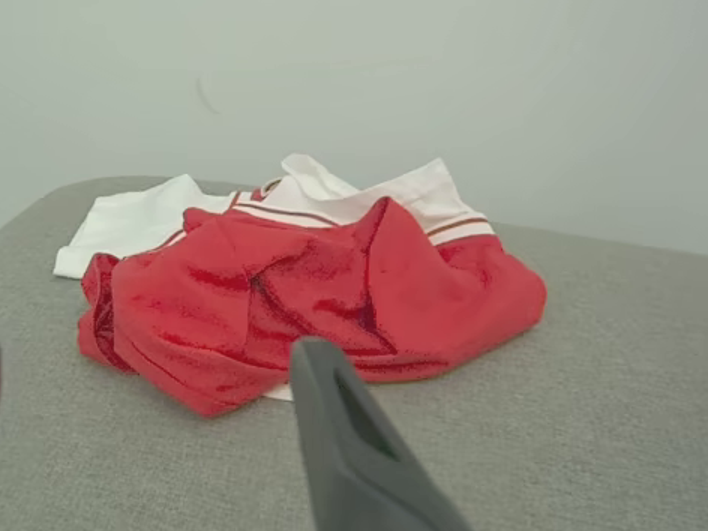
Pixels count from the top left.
Let me know the depth of the point at (45, 330). (in centimeters) -> 35.5
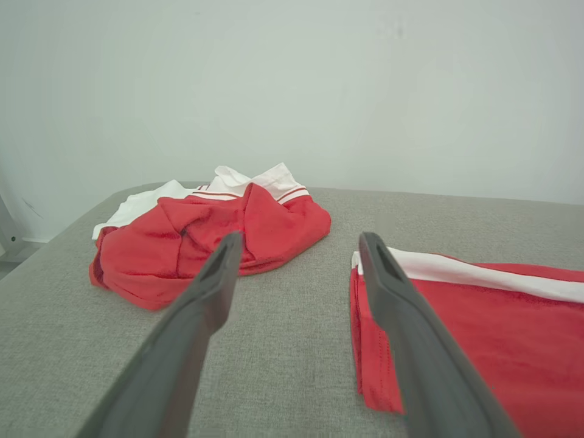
Let me know the depth of the point at (133, 46). (in centimeters) -> 52.3
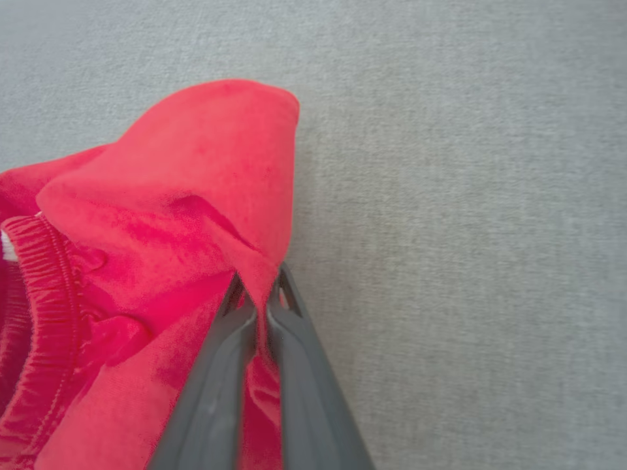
Let me know the depth of the point at (426, 138). (in centimeters) -> 15.5
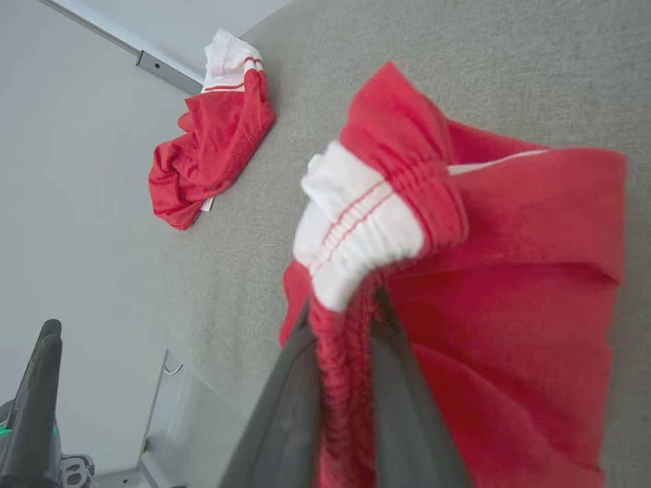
Let me know the depth of the point at (8, 183). (in centimeters) -> 75.3
